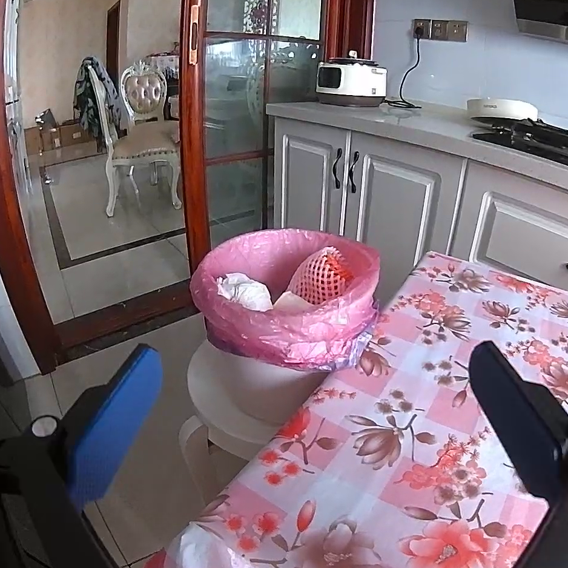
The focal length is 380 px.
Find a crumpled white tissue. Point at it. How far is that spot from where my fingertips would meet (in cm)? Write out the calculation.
Where the fingertips would meet: pixel (316, 340), depth ~ 13.1 cm
Crumpled white tissue: pixel (248, 291), depth ~ 45.6 cm
Ahead = object depth - fingertip depth = 45.6 - 13.1 = 32.5 cm
Right of the fingertips ~ -8.4 cm
Down from the fingertips ~ 2.5 cm
Straight-line distance = sqrt(ahead**2 + right**2 + down**2) = sqrt(32.5**2 + (-8.4)**2 + 2.5**2) = 33.7 cm
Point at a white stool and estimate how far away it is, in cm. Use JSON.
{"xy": [220, 389], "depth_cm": 55.6}
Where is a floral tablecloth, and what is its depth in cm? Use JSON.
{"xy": [438, 419], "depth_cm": 35.7}
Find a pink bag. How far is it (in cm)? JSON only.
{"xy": [251, 329], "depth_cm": 39.9}
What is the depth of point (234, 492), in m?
0.275
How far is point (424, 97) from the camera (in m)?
1.453
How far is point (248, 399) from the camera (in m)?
0.491
